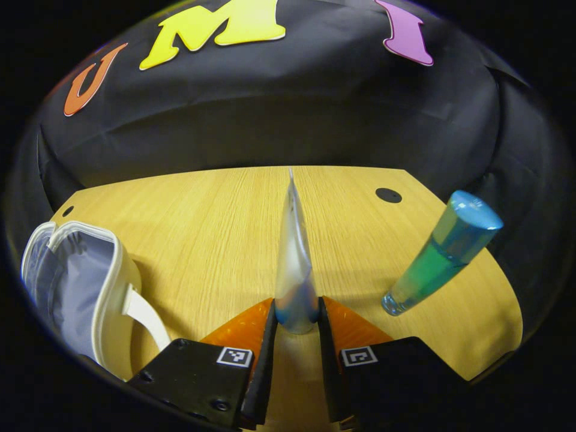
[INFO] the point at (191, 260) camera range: 195 mm
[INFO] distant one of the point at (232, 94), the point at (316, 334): The point at (232, 94)
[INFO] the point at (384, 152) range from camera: 391 mm
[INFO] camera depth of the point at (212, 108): 301 mm
